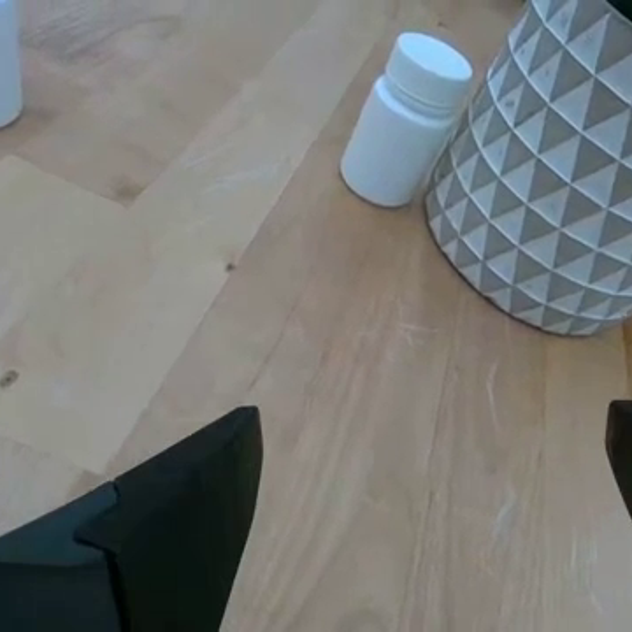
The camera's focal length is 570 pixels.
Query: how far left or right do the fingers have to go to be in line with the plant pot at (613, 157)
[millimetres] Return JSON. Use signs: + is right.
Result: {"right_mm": 75}
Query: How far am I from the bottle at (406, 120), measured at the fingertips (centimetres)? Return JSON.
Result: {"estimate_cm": 17.2}
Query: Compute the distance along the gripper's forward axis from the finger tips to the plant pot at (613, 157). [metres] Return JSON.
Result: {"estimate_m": 0.117}
